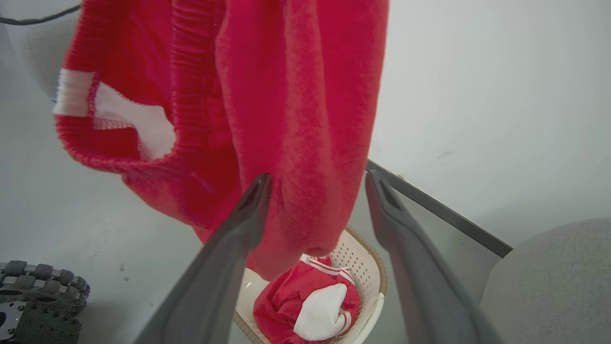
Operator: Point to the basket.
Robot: (363, 260)
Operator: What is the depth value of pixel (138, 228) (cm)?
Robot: 59.6
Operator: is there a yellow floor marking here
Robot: no
